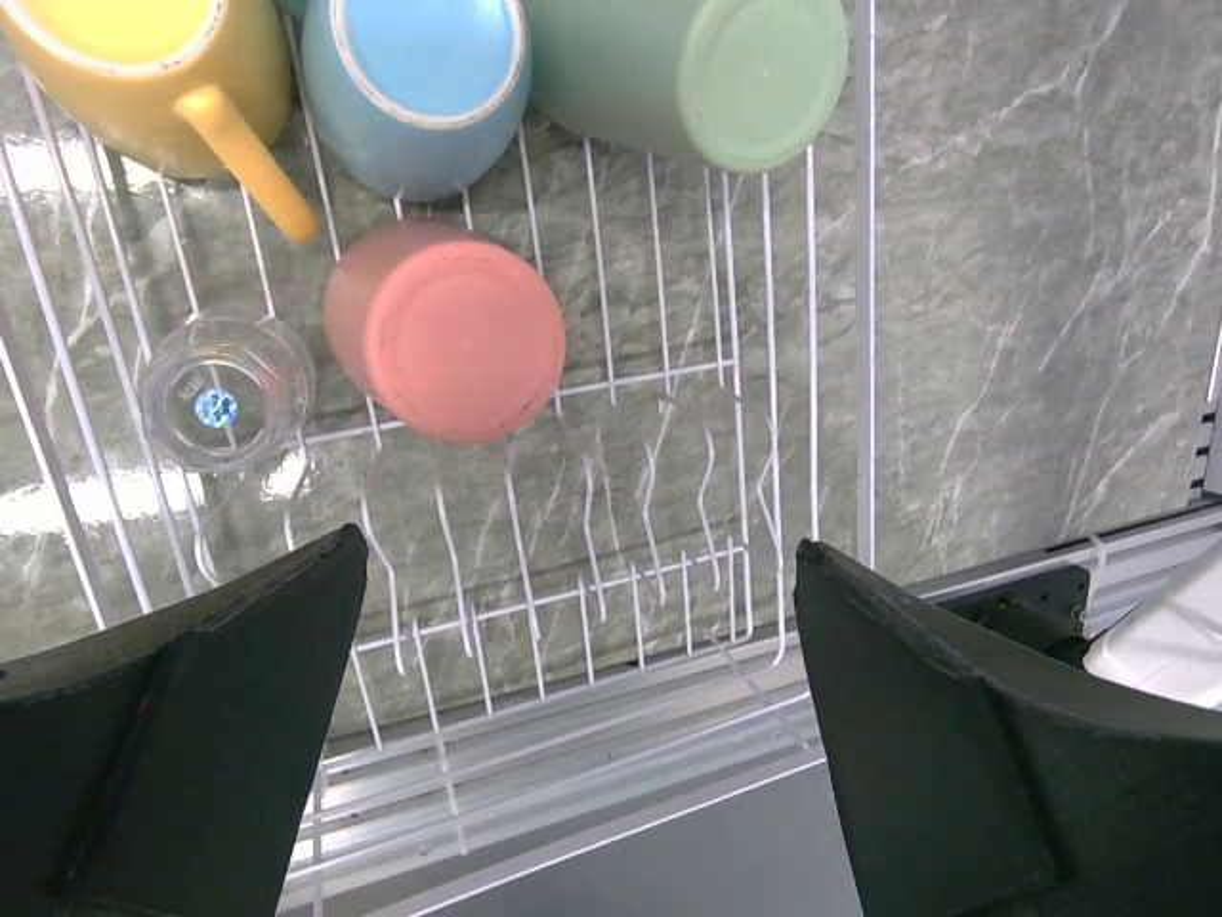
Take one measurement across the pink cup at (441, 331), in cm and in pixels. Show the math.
Physical span ≈ 5.8 cm
Opposite edges: (383, 406), (505, 251)
Span in pixels = sqrt((505 - 383)^2 + (406 - 251)^2) = 197 px
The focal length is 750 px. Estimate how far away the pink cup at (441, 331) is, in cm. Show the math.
Distance from the camera = focal length * physical span / span in pixels = 750 * 5.8 / 197 = 22.1 cm
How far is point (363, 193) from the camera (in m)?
0.34
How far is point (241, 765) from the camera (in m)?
0.10
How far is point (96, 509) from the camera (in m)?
0.33
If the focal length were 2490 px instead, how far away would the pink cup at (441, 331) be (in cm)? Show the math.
Distance from the camera = focal length * physical span / span in pixels = 2490 * 5.8 / 197 = 73.3 cm
